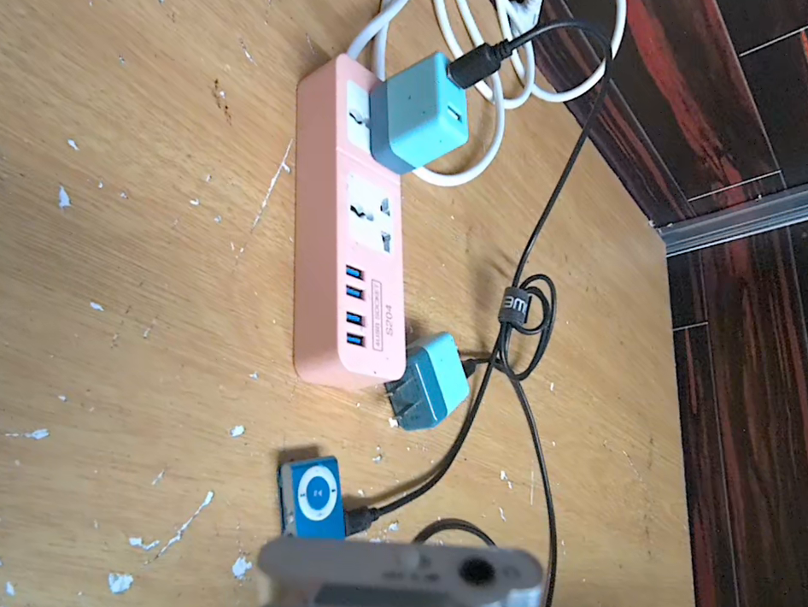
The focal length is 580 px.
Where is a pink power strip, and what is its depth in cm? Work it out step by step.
Position in the image: (348, 193)
Endpoints: (349, 58), (349, 388)
Size in the image = 388 - 58 = 330 px
Physical size ≈ 16.2 cm
Depth = focal length × physical size / size in the image = 580 × 16.2 / 330 = 28.5 cm
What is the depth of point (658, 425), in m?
0.672
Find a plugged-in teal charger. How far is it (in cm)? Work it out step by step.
Position in the image: (417, 108)
Endpoints: (370, 142), (464, 90)
Size in the image = √((464 - 370)² + (142 - 90)²) = 107 px
Physical size ≈ 5.3 cm
Depth = focal length × physical size / size in the image = 580 × 5.3 / 107 = 28.7 cm
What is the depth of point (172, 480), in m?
0.224
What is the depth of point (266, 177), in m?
0.286
